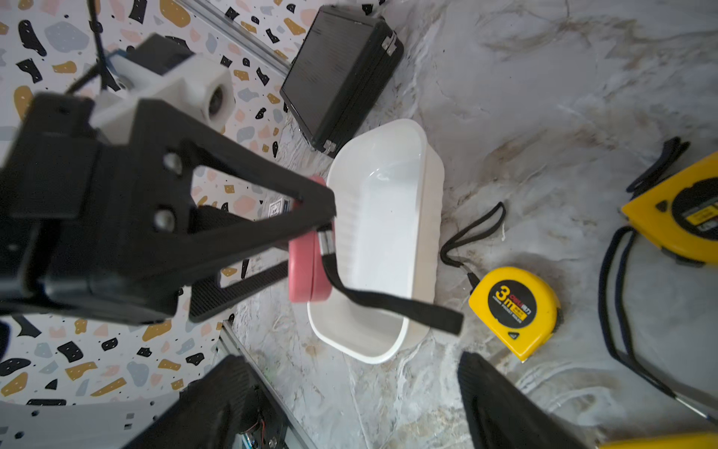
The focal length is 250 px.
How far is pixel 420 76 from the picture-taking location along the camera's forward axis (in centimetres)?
37.0

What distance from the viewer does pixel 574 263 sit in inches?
7.74

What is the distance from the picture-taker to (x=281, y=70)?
0.760 meters

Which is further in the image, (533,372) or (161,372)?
(161,372)

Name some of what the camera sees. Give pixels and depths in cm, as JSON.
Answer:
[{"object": "yellow tape measure", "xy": [512, 311], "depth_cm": 19.7}]

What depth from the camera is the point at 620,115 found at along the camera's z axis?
0.645 feet

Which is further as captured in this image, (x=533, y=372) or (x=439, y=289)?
(x=439, y=289)

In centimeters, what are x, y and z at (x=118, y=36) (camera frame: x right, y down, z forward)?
(-50.9, -37.7, 54.6)

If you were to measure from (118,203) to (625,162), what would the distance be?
0.297 m

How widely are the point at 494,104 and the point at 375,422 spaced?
14.17 inches

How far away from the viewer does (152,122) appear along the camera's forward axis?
0.266 ft

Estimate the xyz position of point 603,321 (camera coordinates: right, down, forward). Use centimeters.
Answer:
(17.2, 6.3, 17.3)

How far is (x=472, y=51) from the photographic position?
31.2 cm

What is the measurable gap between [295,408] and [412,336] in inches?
11.23

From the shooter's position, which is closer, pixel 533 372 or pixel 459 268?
pixel 533 372

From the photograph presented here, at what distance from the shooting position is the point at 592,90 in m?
0.214

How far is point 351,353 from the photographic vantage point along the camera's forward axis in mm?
256

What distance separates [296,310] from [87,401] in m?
0.535
